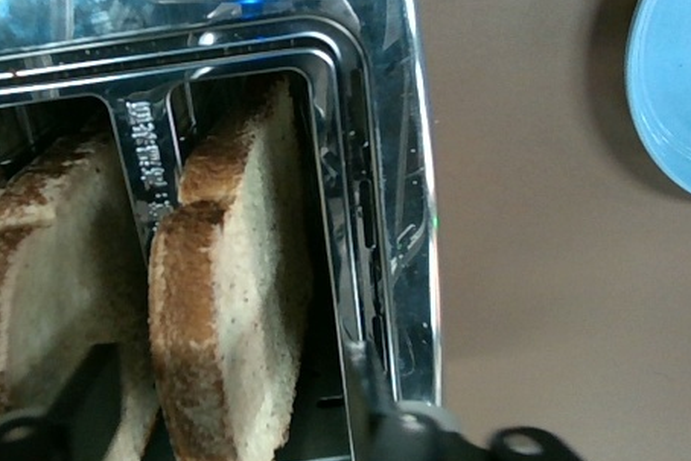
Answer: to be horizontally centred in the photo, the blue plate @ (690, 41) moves left.
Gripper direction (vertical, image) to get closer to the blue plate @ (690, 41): up.
